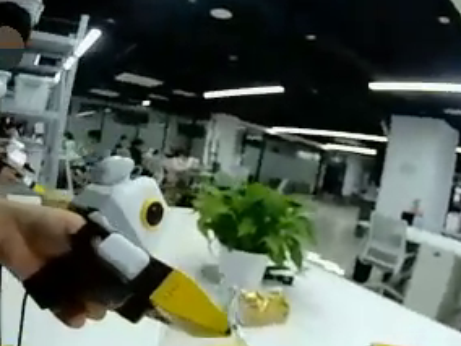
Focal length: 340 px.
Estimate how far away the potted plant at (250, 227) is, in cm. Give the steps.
Physical size: about 25.6 cm
Opposite edges: (219, 243), (299, 203)
Size in pixels = sqrt((299 - 219)^2 + (243 - 203)^2) = 89 px
Distance = focal length * physical size / size in pixels = 340 * 25.6 / 89 = 97.8 cm
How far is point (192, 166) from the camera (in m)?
5.560
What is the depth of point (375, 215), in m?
3.175
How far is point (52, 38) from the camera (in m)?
2.103
